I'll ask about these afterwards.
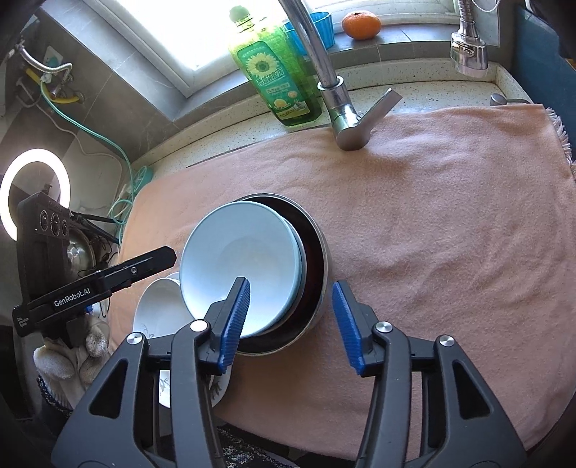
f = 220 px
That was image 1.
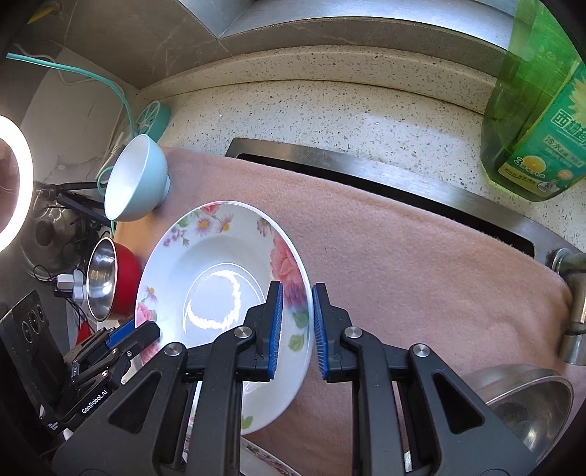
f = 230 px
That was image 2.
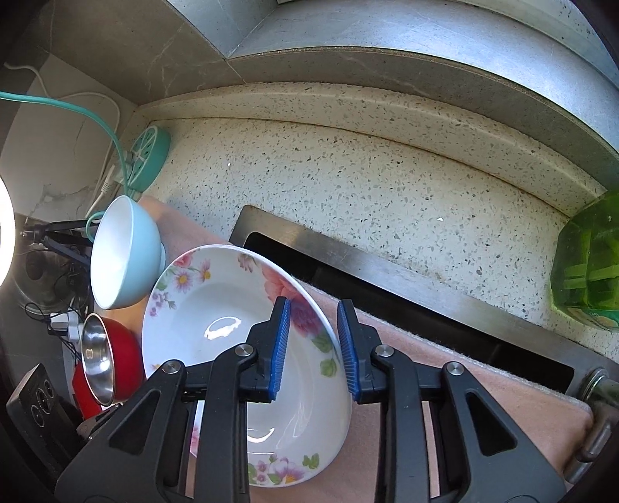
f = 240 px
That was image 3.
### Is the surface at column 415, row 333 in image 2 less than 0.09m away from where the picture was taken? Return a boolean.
false

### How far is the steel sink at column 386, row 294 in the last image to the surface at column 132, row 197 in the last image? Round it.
0.39m

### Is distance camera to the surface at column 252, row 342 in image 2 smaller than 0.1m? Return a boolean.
true

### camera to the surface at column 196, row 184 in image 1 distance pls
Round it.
0.40m

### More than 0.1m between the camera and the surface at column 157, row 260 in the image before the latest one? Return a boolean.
true

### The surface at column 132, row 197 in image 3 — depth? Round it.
0.31m

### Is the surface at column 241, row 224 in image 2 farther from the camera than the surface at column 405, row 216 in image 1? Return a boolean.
false

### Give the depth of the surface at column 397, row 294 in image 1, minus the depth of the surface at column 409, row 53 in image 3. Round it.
0.09m

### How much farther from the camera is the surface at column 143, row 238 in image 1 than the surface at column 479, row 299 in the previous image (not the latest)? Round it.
0.31m

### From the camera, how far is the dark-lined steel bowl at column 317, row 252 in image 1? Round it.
0.16m

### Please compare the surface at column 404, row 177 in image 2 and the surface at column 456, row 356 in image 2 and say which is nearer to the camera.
the surface at column 456, row 356 in image 2

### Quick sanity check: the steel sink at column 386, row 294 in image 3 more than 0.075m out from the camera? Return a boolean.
true

